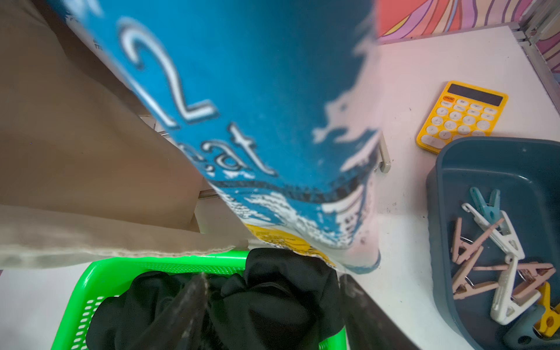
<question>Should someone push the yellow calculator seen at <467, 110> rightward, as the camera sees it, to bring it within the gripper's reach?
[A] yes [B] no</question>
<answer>[B]</answer>
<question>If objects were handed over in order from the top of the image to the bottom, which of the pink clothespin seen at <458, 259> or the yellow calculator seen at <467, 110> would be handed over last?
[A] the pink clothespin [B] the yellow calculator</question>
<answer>[A]</answer>
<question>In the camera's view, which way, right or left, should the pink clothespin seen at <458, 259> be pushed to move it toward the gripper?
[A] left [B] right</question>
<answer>[A]</answer>
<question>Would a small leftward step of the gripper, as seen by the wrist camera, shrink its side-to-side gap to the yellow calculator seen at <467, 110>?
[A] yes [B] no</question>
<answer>[B]</answer>
